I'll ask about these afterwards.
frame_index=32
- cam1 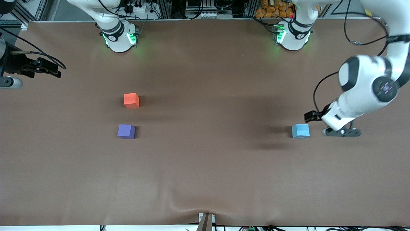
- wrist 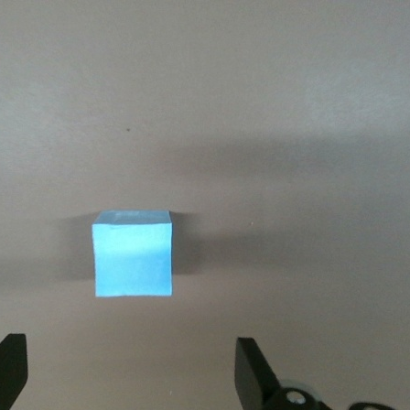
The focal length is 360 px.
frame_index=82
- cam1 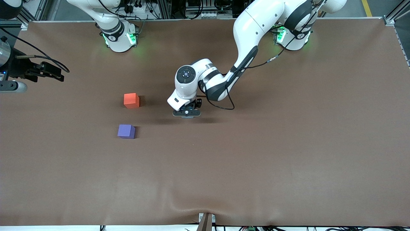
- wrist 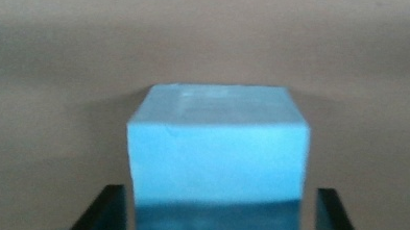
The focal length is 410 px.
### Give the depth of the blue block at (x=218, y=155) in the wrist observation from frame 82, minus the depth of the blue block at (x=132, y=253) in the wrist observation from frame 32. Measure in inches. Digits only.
-4.9

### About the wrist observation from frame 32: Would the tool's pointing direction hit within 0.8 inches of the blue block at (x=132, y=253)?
no

